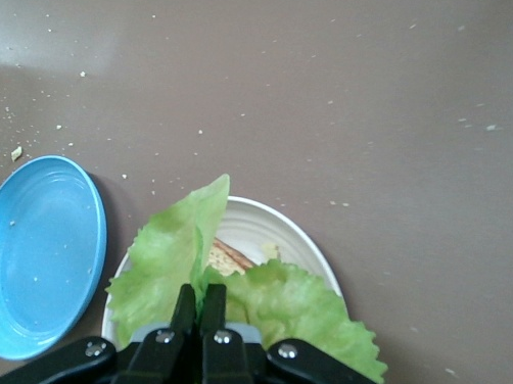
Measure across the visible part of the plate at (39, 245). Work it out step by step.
Real span ≈ 19.4 cm
Opposite edges: (11, 359), (62, 158)
Span in the image = √((62 - 11)² + (359 - 158)²) = 207 px
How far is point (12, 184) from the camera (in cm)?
44.2
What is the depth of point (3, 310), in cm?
40.8
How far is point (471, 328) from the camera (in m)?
0.226
